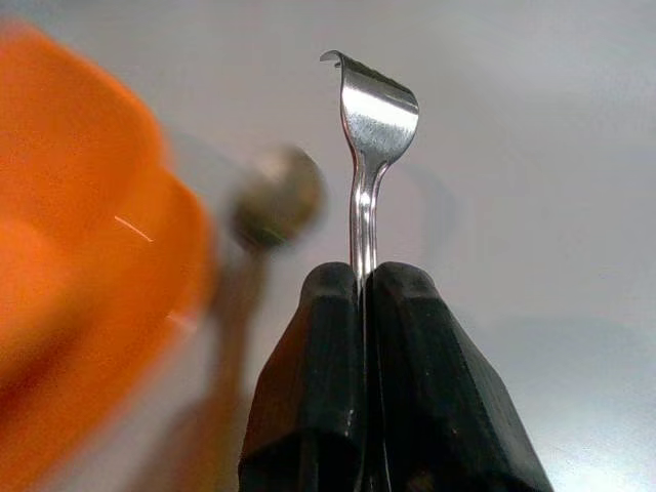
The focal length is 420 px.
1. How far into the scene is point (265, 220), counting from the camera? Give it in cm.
19.5
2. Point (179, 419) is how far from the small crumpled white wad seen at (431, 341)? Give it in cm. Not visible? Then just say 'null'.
null
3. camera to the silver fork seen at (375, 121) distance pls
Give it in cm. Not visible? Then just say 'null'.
11.7
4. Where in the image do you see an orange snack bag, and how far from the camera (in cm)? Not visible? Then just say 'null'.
null
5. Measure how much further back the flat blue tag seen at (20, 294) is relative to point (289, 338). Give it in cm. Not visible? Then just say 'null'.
null
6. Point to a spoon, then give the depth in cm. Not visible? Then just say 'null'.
(276, 194), 20.9cm
